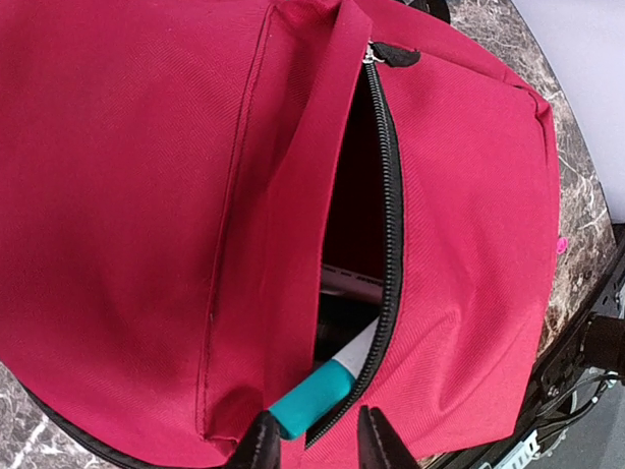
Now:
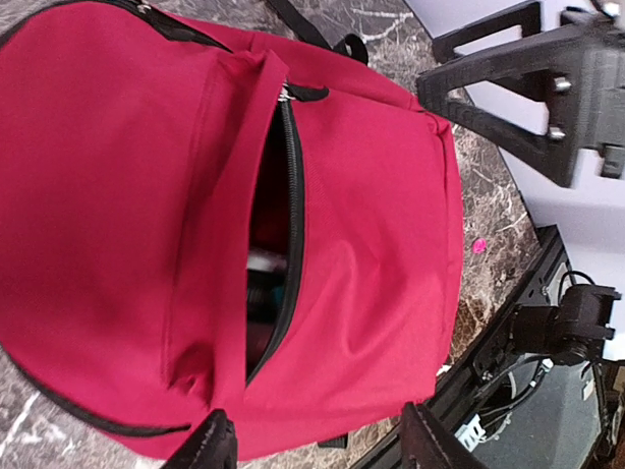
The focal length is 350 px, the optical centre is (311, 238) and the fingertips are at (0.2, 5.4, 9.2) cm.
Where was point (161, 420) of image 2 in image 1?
[194, 464]
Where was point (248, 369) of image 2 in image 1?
[310, 433]
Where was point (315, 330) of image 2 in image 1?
[400, 385]
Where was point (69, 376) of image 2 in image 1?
[84, 411]
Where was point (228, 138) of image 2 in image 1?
[289, 112]
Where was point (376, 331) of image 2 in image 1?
[469, 378]
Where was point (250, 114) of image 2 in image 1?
[324, 79]
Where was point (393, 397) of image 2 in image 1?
[467, 440]
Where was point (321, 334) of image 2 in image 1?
[407, 387]
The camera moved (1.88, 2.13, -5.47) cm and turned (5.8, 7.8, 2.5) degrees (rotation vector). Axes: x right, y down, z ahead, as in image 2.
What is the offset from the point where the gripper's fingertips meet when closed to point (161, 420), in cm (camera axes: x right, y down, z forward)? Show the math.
Match in image 1: (194, 464)
Lens distortion: too large to triangulate
Depth by eye ≈ 18.1 cm
Right of the camera ≈ -9.2 cm
Down from the camera ≈ 11.2 cm
Offset = (right, down, depth) − fingertips = (-9.2, 11.2, 18.1) − (0.2, 5.4, 9.2) = (-9.4, 5.8, 8.9) cm
Would closing now pinch that exact spot? no
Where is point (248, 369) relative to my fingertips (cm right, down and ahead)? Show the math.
Match in image 1: (310, 433)
Lens distortion: too large to triangulate
Depth by eye ≈ 16.3 cm
Right of the camera ≈ -3.1 cm
Down from the camera ≈ 6.5 cm
Offset = (right, down, depth) − fingertips = (-3.1, 6.5, 16.3) − (0.2, 5.4, 9.2) = (-3.3, 1.1, 7.1) cm
Would closing now pinch that exact spot? no
